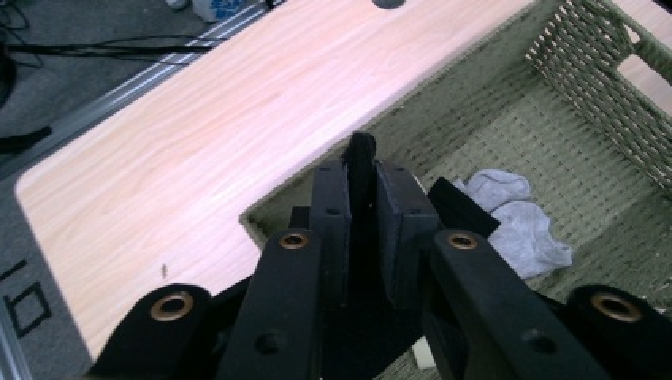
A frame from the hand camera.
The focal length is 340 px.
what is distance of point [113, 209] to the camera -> It's about 41.0 cm away.
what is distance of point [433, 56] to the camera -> It's about 43.9 cm away.
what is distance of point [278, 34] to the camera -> It's about 46.2 cm away.
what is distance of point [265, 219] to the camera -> It's about 30.9 cm away.
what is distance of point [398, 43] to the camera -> It's about 44.8 cm away.
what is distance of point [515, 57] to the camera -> It's about 40.1 cm away.
